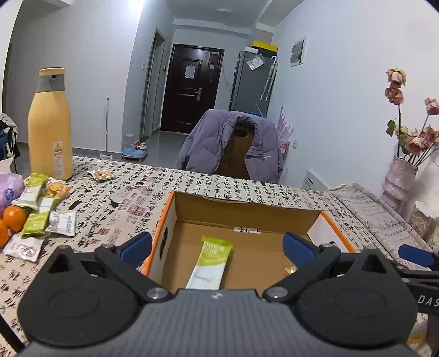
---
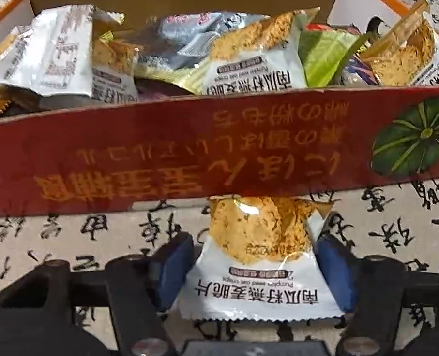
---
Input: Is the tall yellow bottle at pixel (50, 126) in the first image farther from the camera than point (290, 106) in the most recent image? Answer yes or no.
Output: yes
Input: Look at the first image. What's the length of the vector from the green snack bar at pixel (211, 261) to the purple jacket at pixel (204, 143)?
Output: 93.4 cm
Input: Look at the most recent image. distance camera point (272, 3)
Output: 32.5 cm
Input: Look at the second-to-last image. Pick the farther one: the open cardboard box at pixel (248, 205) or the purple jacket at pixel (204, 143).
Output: the purple jacket
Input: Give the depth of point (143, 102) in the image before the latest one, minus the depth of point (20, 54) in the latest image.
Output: 298.6 cm
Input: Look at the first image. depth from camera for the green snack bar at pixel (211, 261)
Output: 30.2 cm
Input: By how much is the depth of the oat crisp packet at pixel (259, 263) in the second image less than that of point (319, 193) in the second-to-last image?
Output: 56.7 cm
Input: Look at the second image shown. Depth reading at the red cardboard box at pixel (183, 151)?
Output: 15.9 cm
